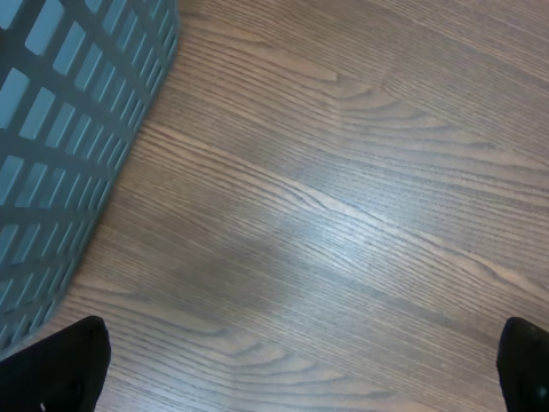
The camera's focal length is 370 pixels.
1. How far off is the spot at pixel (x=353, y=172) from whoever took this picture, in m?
0.38
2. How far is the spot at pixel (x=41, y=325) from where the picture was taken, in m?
0.34
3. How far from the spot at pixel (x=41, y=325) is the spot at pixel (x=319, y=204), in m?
0.27
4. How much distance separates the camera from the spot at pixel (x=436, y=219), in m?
0.38
